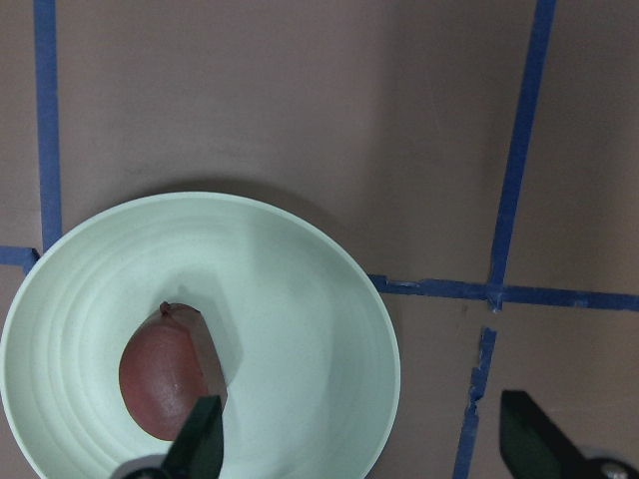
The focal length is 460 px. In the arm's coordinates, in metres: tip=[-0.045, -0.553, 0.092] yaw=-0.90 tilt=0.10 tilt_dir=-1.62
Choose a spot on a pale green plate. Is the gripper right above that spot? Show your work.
Pale green plate: pixel (298, 321)
Spot straight below the gripper: (333, 318)
Error right in the image ≈ -0.020 m
Error up in the image ≈ -0.002 m
Image right, in the arm's axes = (cos(yaw), sin(yaw)) = (cos(-0.90), sin(-0.90)) = (0.622, -0.783)
Image up, in the arm's axes = (-sin(yaw), cos(yaw)) = (0.783, 0.622)
Move = error right × image right + error up × image up = -0.020 × (0.622, -0.783) + (-0.002) × (0.783, 0.622) = (-0.014, 0.014) m
Goal = tip + move = (-0.045, -0.553) + (-0.014, 0.014) = (-0.059, -0.539) m
Length of the move = √((-0.014)² + 0.014²) = 0.01980 m
Lined up (within 0.02 m)? 0.01980 < 0.02, so yes
